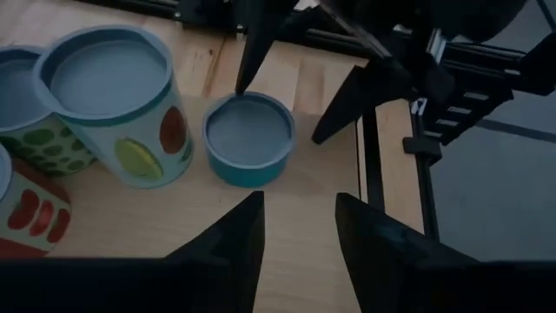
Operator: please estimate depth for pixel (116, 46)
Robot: 16.9 centimeters.
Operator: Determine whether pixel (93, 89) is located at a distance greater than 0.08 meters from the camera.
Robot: Yes.
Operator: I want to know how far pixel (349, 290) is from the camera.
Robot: 20.0 centimeters.
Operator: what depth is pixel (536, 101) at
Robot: 185.4 centimeters.
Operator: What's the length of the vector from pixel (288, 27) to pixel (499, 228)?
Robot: 144.0 centimeters.
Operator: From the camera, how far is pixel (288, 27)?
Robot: 51.1 centimeters.
